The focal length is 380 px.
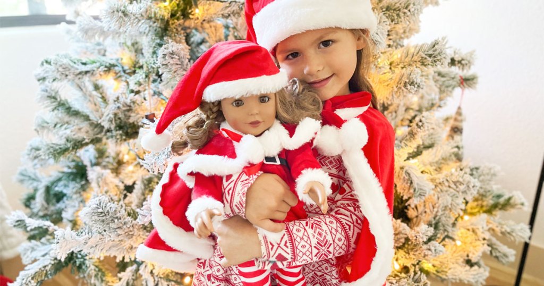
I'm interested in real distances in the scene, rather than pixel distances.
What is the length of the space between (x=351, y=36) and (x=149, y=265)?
683 mm

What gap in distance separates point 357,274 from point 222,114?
0.34 m

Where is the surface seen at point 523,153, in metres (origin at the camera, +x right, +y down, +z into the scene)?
(0.95, 0.04, 1.45)

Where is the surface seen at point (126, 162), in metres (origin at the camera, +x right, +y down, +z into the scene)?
(-0.45, 0.06, 1.19)

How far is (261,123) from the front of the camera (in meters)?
0.58

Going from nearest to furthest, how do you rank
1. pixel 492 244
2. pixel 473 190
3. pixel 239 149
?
pixel 239 149 → pixel 473 190 → pixel 492 244

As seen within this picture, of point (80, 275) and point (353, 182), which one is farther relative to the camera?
point (80, 275)

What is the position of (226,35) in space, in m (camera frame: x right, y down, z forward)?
(-0.13, -0.31, 1.11)

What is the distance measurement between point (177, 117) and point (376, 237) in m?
0.37

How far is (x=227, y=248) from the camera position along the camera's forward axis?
582mm

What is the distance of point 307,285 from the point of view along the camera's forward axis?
0.73 m

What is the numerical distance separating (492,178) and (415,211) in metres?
0.41

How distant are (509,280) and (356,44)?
1422 mm

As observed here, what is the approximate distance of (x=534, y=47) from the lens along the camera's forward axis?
4.42 feet

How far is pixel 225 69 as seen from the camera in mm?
542

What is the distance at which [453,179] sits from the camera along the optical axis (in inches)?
38.3

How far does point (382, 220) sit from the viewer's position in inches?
24.3

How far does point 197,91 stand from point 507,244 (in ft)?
5.13

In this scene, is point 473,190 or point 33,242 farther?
point 33,242

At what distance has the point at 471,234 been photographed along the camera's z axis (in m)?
1.13

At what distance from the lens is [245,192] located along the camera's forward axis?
1.94 feet

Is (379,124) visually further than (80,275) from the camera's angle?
No

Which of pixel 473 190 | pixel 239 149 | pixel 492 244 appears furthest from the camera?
pixel 492 244
